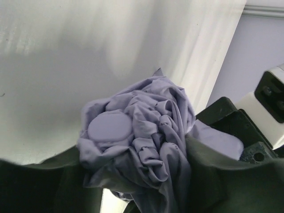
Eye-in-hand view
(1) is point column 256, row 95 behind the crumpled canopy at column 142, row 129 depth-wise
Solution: Yes.
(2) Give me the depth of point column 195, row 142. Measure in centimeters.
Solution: 10.0 cm.
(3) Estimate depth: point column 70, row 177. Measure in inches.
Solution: 2.5 in.
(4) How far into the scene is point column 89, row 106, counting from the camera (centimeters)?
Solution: 9.8 cm.
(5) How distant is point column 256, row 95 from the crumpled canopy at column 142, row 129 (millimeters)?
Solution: 152 mm.
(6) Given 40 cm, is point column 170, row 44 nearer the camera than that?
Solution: Yes.
